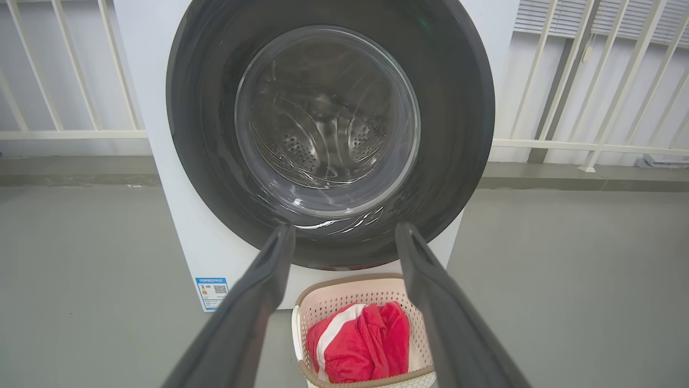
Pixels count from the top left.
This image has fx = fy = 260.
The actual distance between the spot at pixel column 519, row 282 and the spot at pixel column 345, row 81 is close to 0.77 metres.
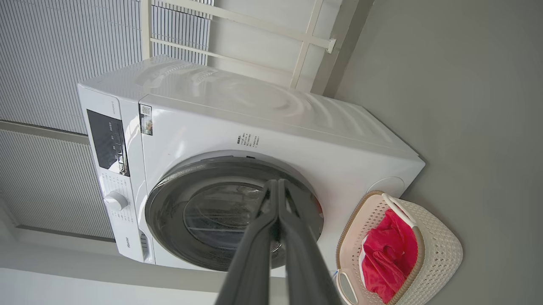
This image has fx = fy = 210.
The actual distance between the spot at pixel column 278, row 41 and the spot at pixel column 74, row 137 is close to 1.60 metres.
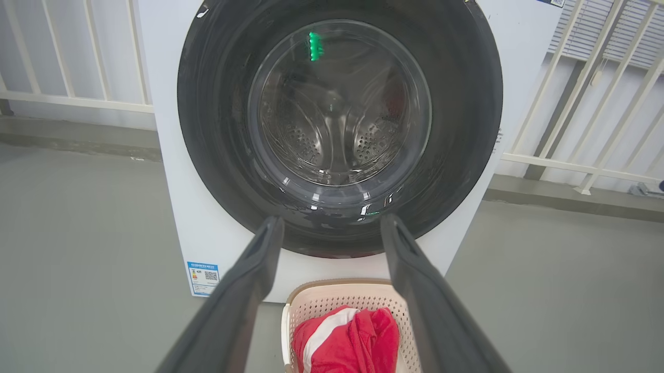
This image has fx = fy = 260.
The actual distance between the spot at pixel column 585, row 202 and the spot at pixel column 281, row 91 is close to 1.71 metres.
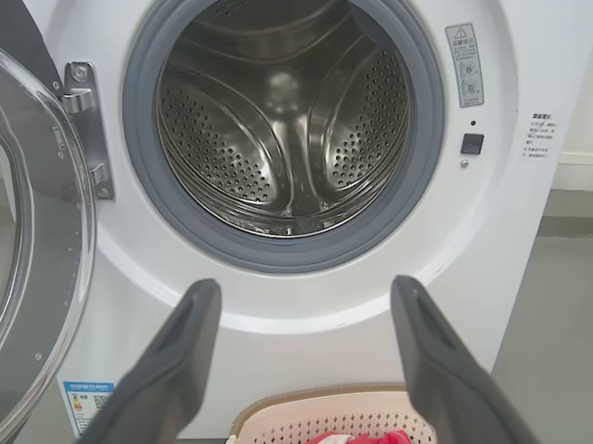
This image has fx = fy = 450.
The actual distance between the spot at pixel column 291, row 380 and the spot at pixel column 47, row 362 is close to 0.33 metres.
